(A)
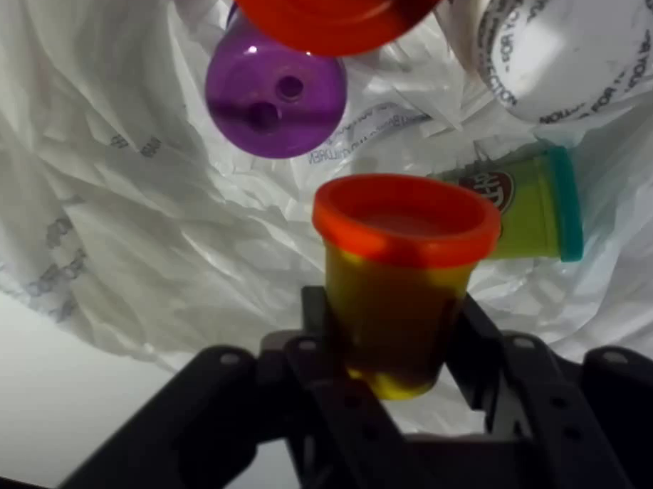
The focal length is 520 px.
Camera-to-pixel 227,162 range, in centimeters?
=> 23.9
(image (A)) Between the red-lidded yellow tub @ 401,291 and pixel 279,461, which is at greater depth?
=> pixel 279,461
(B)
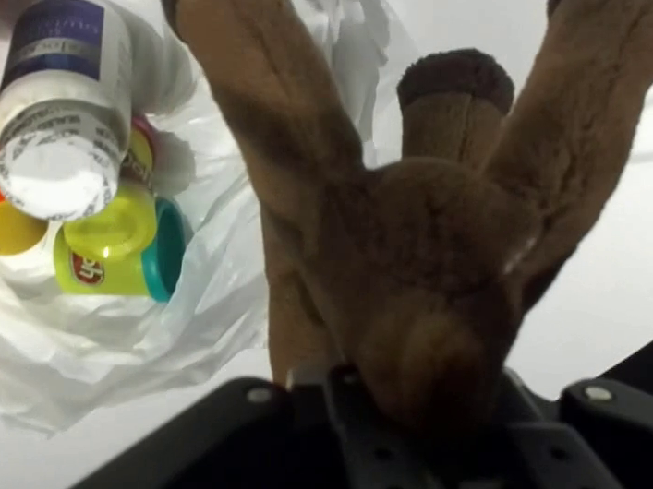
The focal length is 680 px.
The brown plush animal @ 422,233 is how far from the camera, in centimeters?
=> 12.1
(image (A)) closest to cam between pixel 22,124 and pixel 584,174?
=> pixel 22,124
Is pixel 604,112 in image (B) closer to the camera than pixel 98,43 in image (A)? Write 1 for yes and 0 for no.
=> 1
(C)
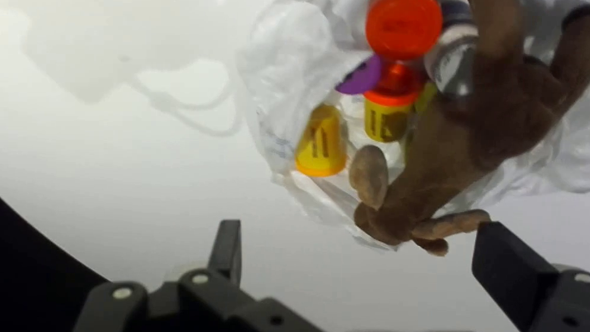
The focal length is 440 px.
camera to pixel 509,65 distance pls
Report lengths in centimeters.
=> 26.4
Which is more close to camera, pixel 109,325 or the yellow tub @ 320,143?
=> pixel 109,325
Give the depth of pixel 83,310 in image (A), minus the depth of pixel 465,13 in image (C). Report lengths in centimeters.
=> -15.3
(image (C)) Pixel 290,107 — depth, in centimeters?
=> 34.6
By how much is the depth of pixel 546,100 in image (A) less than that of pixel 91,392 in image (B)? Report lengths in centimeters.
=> 23.8
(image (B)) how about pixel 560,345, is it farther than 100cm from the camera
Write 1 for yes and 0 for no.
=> 0
